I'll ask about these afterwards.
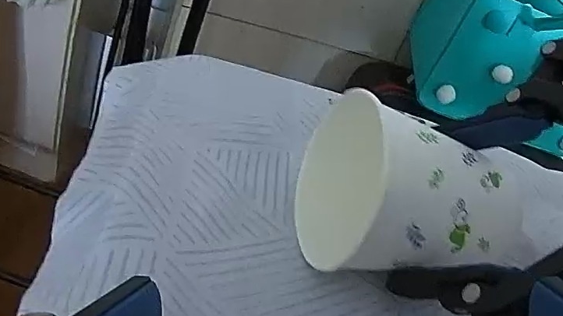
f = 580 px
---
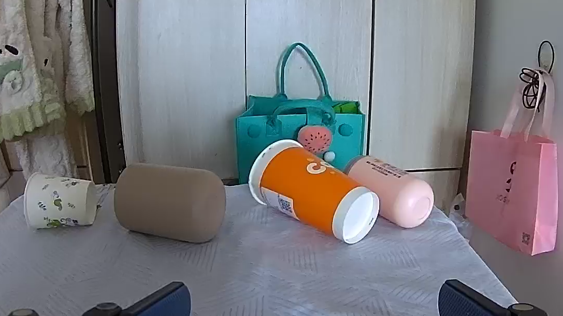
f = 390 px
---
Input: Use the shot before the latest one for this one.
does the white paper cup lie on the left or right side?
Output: right
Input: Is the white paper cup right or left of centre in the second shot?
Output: left
